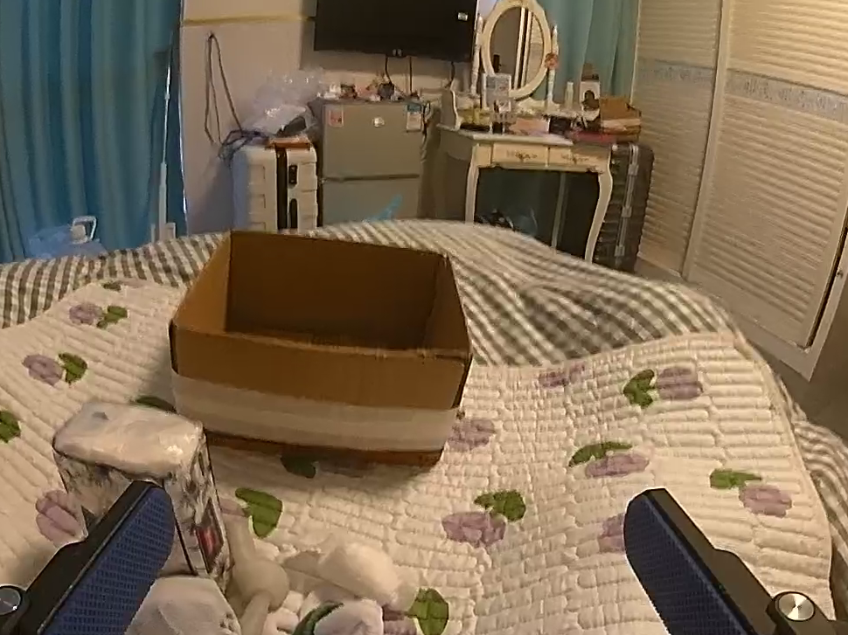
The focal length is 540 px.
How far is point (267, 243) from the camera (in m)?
0.506
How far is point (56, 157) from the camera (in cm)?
183.6
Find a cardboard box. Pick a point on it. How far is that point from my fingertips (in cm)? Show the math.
Where the fingertips would meet: pixel (407, 479), depth: about 12.9 cm
Cardboard box: pixel (294, 318), depth: about 54.4 cm
Forward = object depth - fingertip depth = 54.4 - 12.9 = 41.5 cm
Right of the fingertips: about -11.2 cm
Down from the fingertips: about -5.0 cm
Total distance = sqrt(forward^2 + right^2 + down^2) = sqrt(41.5^2 + (-11.2)^2 + (-5.0)^2) = 43.3 cm
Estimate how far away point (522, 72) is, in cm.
231.1
